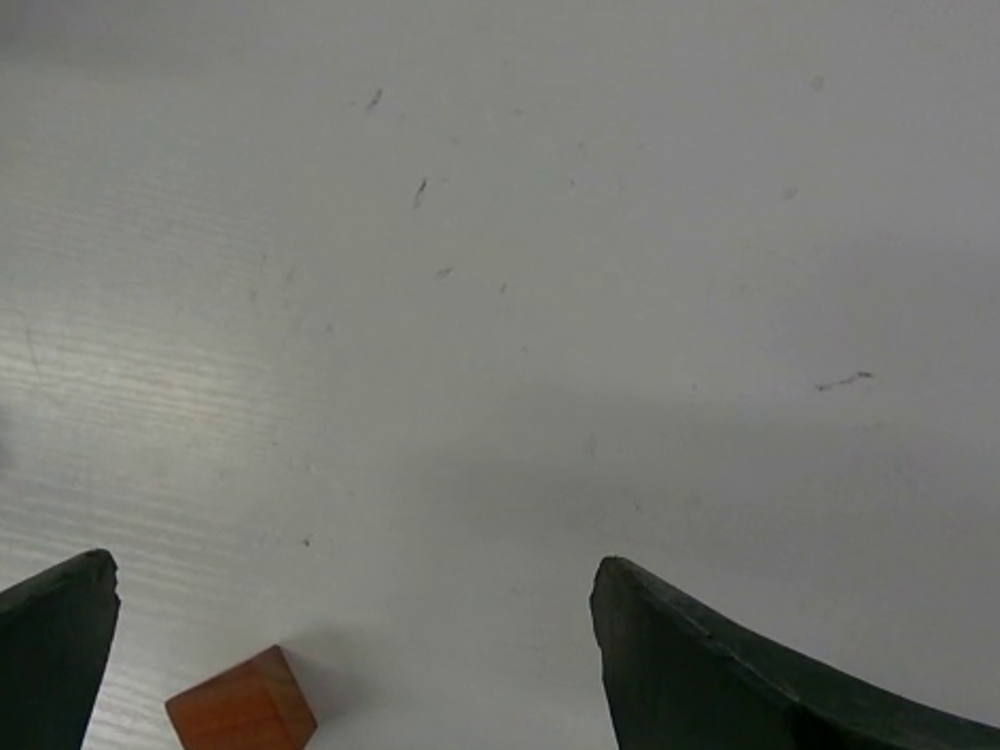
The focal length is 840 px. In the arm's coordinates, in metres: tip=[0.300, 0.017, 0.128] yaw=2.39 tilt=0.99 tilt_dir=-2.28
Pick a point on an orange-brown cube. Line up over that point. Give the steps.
Orange-brown cube: at (242, 712)
Spot straight below the gripper: (394, 568)
Gap right in the image ~ -0.042 m
Gap up in the image ~ -0.041 m
Image right, in the arm's axes = (cos(yaw), sin(yaw)) = (cos(2.39), sin(2.39)) = (-0.731, 0.683)
Image up, in the arm's axes = (-sin(yaw), cos(yaw)) = (-0.683, -0.731)
Move = gap right * image right + gap up * image up = -0.042 * (-0.731, 0.683) + (-0.041) * (-0.683, -0.731) = (0.059, 0.001) m
Target = tip + move = (0.300, 0.017) + (0.059, 0.001) = (0.359, 0.018) m
Length of the move = sqrt(0.059**2 + 0.001**2) = 0.059 m
Lined up before the move (within 0.02 m)? 0.059 >= 0.02, so no
